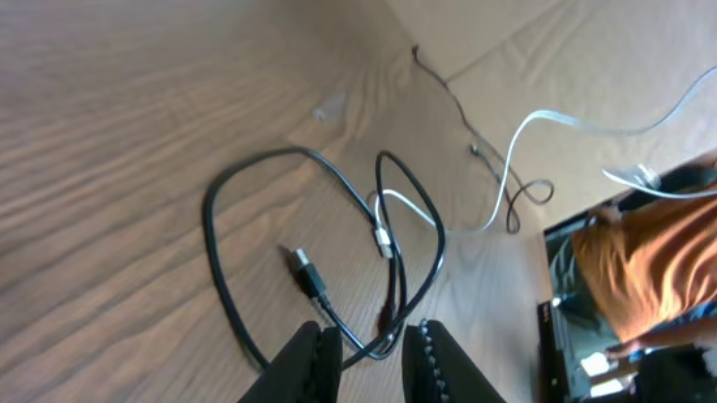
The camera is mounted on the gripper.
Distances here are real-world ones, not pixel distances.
spatial distance pixel (359, 34) to pixel (262, 188): 15.7 in
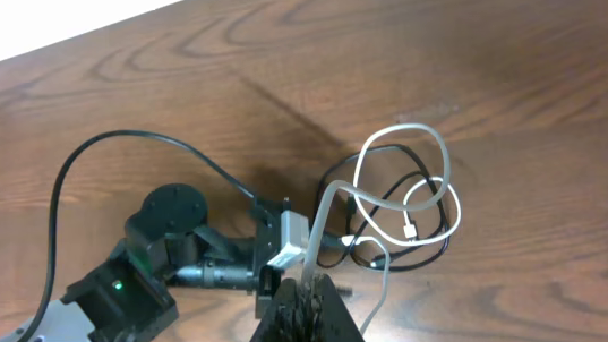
spatial distance pixel (388, 120) to pixel (79, 208): 21.4 in
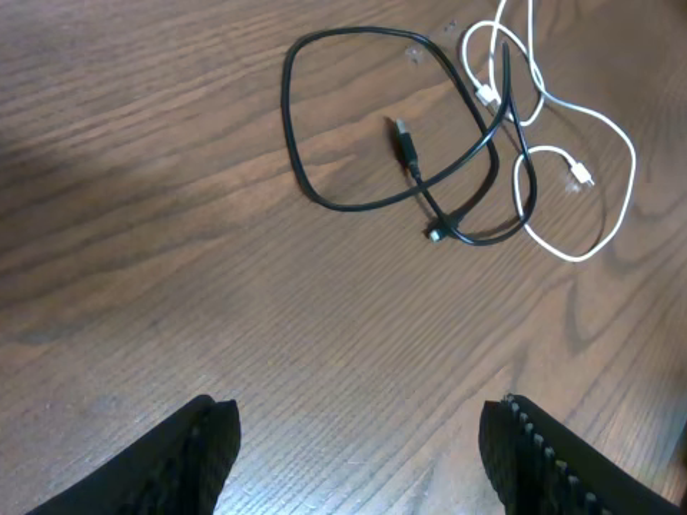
spatial distance pixel (119, 235) to pixel (359, 172): 5.9 in
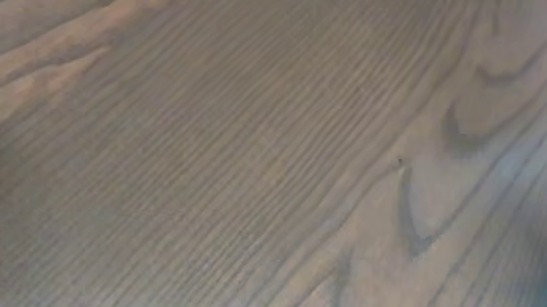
spatial distance pixel (319, 25) to pixel (379, 123): 3.0 in
